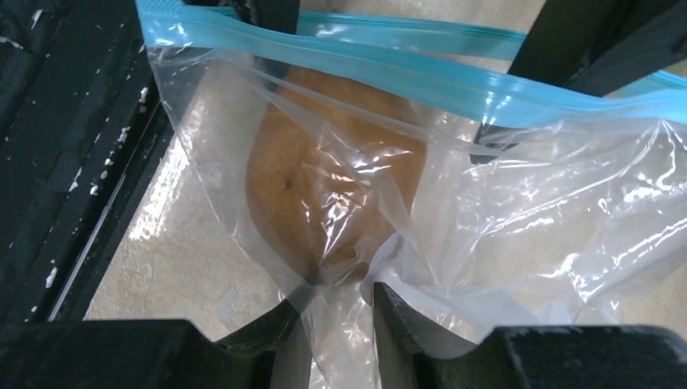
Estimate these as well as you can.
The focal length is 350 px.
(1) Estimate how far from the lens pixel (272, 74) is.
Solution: The photo places pixel (272, 74) at a depth of 142 mm.
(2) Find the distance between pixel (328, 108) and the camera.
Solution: Seen from the camera, pixel (328, 108) lies at a depth of 148 mm.
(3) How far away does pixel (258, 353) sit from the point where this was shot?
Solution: From where the picture was taken, pixel (258, 353) is about 61 mm away.
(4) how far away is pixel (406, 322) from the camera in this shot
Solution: Judging by eye, pixel (406, 322) is 91 mm from the camera.
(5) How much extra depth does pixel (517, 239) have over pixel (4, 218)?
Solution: From the camera, pixel (517, 239) is more distant than pixel (4, 218) by 34 mm.
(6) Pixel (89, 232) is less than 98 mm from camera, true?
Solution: no
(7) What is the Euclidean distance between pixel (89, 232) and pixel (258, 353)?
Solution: The 3D distance between pixel (89, 232) and pixel (258, 353) comes to 137 mm.
